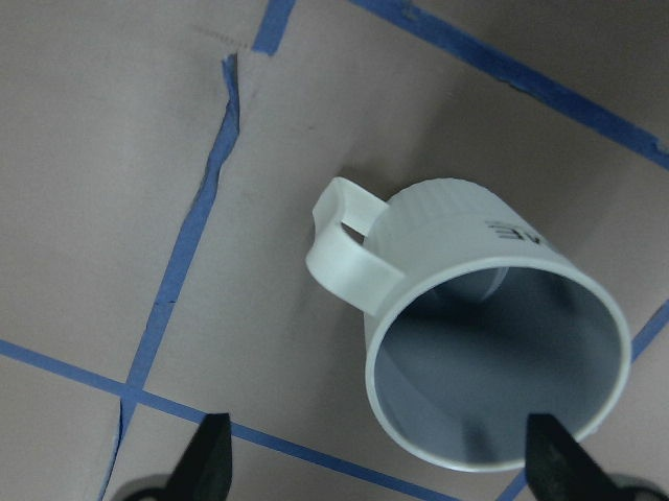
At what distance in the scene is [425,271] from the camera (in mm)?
140

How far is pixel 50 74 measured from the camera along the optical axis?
0.199 metres

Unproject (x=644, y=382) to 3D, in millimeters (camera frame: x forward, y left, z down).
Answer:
(270, -171, 74)

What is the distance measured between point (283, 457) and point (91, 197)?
0.608ft

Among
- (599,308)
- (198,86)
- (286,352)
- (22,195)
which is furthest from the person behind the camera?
(286,352)

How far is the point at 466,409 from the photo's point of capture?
0.186 metres

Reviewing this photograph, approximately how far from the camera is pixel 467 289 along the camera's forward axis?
0.232 metres

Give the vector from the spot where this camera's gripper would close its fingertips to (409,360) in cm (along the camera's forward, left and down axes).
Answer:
(4.2, -1.8, -1.2)

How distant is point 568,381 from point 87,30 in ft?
0.745

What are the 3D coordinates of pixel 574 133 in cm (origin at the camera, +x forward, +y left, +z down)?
(21.0, -10.2, -5.1)

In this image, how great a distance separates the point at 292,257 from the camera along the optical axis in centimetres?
23.6

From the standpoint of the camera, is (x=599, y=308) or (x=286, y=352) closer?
(x=599, y=308)

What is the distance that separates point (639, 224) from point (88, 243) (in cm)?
26.3

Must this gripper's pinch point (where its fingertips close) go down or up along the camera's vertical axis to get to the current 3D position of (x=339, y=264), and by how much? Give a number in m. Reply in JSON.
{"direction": "up", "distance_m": 0.054}

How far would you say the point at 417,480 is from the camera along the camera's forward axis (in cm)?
30.3

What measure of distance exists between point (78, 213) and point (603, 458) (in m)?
0.326

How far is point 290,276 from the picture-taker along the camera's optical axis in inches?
9.45

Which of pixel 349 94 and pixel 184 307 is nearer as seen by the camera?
pixel 349 94

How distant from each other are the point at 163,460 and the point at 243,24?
25.1 centimetres

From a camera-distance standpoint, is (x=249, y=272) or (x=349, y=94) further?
(x=249, y=272)

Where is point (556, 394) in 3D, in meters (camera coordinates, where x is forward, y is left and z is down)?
(0.172, -0.078, 0.052)

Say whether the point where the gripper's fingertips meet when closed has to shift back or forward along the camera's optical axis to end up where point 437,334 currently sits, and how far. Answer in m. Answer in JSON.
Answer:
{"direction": "forward", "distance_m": 0.062}

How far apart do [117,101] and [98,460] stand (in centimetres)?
21.8

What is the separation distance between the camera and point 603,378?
157mm

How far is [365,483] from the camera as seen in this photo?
30.4 centimetres

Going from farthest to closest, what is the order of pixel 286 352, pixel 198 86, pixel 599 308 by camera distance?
pixel 286 352, pixel 198 86, pixel 599 308

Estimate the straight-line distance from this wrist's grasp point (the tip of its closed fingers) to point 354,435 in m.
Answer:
0.136
